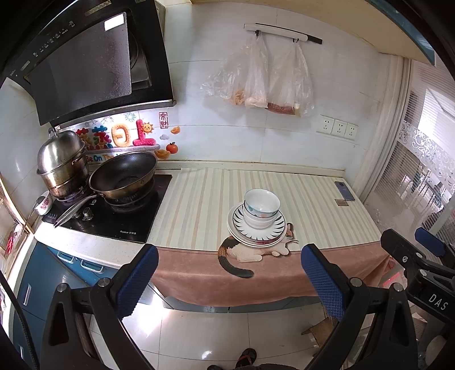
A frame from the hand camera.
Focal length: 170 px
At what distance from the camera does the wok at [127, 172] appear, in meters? Around 0.675 m.
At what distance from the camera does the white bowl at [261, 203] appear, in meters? Around 0.552 m.
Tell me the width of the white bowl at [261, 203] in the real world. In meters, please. Around 0.111 m.
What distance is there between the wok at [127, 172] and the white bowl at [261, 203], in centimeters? Around 58.2 cm.
